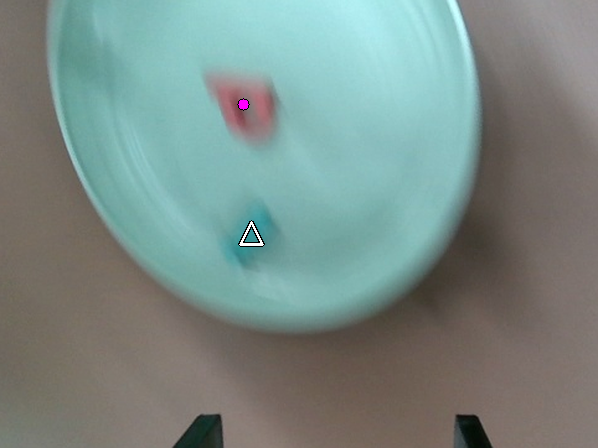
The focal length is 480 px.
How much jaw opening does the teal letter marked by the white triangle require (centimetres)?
approx. 1.8cm

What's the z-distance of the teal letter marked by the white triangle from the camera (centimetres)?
approx. 25.3cm

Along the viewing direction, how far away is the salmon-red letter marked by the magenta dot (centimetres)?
approx. 23.0cm

